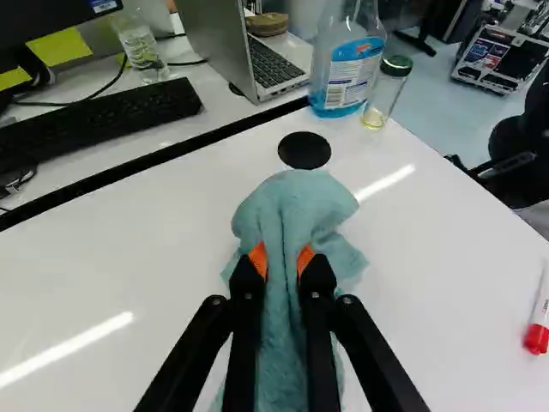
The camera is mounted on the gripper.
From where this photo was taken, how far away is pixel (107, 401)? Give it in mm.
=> 185 mm
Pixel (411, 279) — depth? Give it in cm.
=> 24.3 cm
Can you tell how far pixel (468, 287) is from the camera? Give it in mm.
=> 237 mm
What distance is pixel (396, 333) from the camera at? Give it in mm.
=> 215 mm
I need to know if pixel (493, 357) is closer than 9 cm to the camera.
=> no
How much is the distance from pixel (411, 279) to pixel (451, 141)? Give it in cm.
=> 175.5 cm
